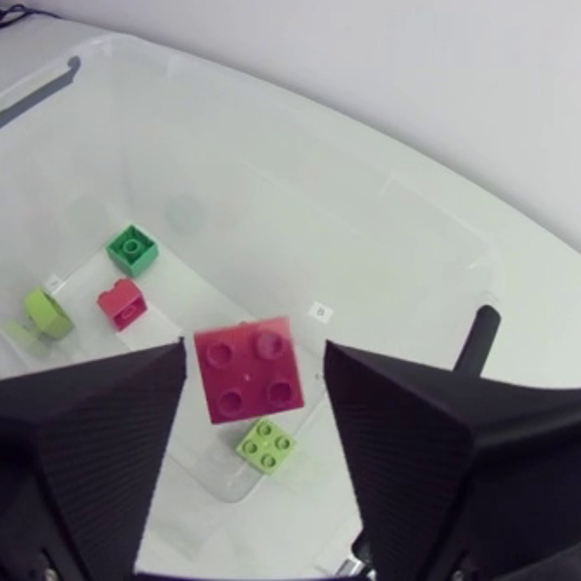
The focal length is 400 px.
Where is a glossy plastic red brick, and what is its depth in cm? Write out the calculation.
Location: (243, 352)
Opposite edges: (203, 379), (293, 361)
Size in pixels = sqrt((293 - 203)^2 + (379 - 361)^2) = 92 px
Real size: about 2.8 cm
Depth = focal length * real size / size in pixels = 400 * 2.8 / 92 = 12.2 cm
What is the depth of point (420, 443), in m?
0.062
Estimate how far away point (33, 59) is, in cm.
51.2
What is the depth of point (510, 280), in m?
0.369
